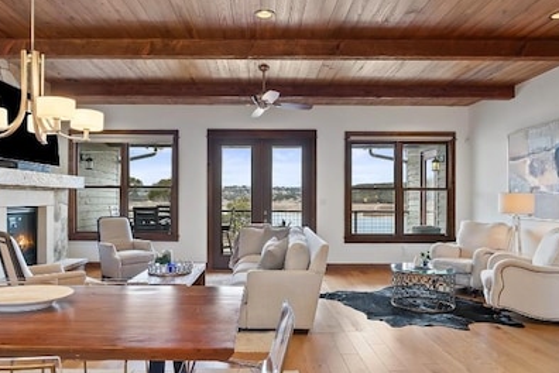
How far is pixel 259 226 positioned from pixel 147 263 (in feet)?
5.32

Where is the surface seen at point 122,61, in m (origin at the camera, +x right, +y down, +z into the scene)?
(-1.83, -1.44, 5.42)

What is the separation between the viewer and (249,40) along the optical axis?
4.74 metres

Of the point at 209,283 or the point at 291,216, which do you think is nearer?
the point at 209,283

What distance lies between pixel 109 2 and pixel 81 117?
148 centimetres

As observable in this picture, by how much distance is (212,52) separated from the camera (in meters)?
4.75

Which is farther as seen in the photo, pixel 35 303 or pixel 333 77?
pixel 333 77

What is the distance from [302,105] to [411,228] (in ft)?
12.6

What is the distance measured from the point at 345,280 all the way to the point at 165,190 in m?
3.53

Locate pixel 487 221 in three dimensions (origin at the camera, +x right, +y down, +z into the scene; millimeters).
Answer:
(3383, 575, 7771)

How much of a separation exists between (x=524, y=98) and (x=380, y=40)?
3100 millimetres

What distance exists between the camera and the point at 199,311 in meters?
2.14

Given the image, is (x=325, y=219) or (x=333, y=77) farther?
(x=325, y=219)

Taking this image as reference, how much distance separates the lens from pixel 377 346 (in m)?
4.00

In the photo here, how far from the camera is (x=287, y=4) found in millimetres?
3960

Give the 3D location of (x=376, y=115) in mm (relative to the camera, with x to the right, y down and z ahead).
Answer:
(1704, -1253, 8446)

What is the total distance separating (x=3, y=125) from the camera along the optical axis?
2.68m

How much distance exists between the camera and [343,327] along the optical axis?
4.60 m

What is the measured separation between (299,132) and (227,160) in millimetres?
1362

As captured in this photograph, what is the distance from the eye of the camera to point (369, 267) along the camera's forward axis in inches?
326

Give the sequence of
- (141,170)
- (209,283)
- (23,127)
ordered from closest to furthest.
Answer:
(23,127) < (209,283) < (141,170)

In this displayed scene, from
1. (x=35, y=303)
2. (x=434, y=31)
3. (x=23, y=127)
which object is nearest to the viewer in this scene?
(x=35, y=303)

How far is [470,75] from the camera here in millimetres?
6366
